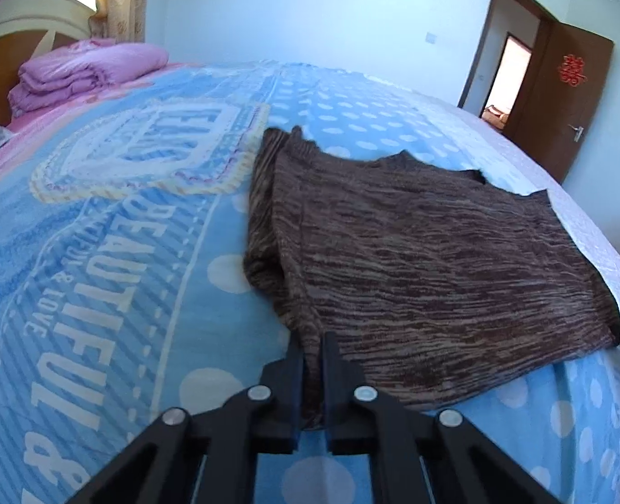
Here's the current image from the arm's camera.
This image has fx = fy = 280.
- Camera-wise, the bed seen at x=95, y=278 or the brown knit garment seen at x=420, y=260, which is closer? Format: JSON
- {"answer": "bed"}
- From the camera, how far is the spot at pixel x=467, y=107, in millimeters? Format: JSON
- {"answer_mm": 3207}
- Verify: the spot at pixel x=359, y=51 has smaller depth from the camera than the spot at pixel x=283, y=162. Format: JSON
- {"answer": false}
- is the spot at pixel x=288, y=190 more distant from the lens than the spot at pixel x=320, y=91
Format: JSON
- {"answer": false}
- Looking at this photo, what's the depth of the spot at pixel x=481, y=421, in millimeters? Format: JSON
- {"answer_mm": 103}
